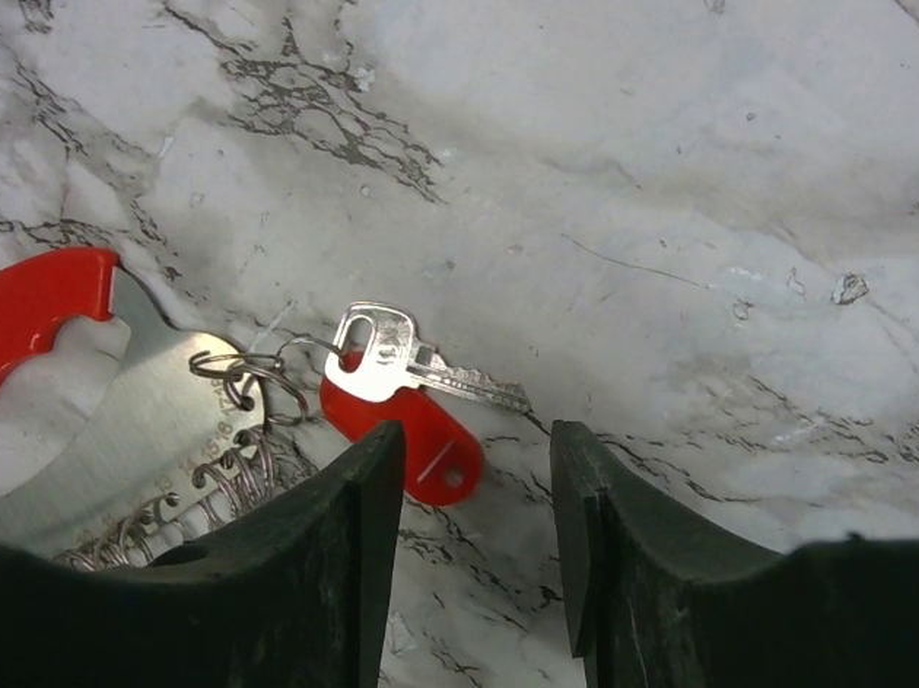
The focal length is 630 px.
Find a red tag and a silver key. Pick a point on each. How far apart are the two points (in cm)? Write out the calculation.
Red tag: pixel (445, 459), depth ≈ 16.4 cm
Silver key: pixel (401, 363), depth ≈ 16.5 cm
Offset across the image ≈ 2.7 cm
Depth offset = 16.5 - 16.4 = 0.1 cm
Straight-line distance = sqrt(offset across the image^2 + depth offset^2) = sqrt(2.7^2 + 0.1^2) = 2.7 cm
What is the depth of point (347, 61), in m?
0.163
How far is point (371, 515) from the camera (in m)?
0.111
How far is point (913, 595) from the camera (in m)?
0.032
